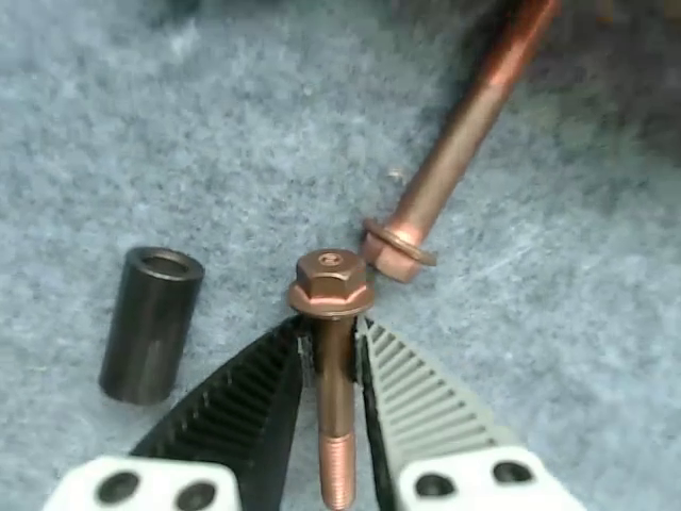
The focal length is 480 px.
Find the distance between the dark sleeve seen at (152, 326) and the camera. (in mm)
Around 109 mm.

how far between the dark sleeve seen at (152, 326) and the surface at (646, 350)
(in mm)
Straight line: 139 mm.

How long would a straight line from the surface at (189, 205) to the surface at (301, 422) be in mm?
Just about 68 mm.

